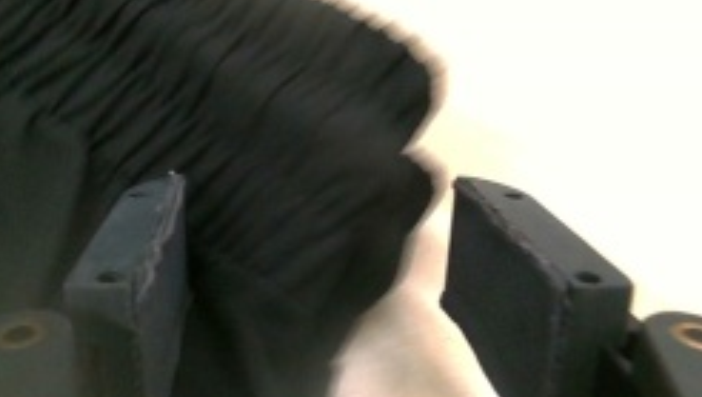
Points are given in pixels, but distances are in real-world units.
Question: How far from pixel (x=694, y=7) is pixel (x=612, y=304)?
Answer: Approximately 15.8 centimeters.

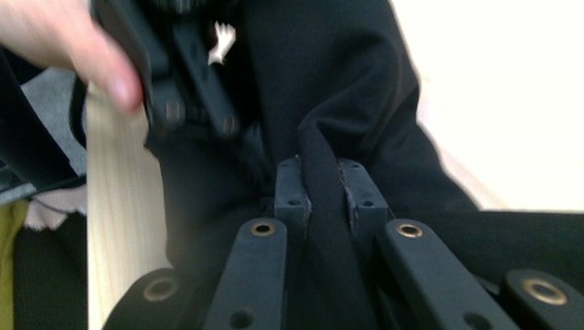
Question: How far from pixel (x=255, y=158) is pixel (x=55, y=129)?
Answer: Approximately 162.0 centimeters.

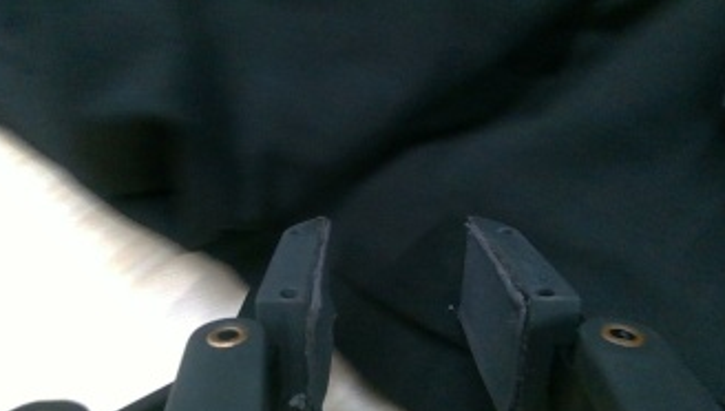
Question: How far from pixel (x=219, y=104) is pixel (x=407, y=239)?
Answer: Approximately 6.1 centimeters.

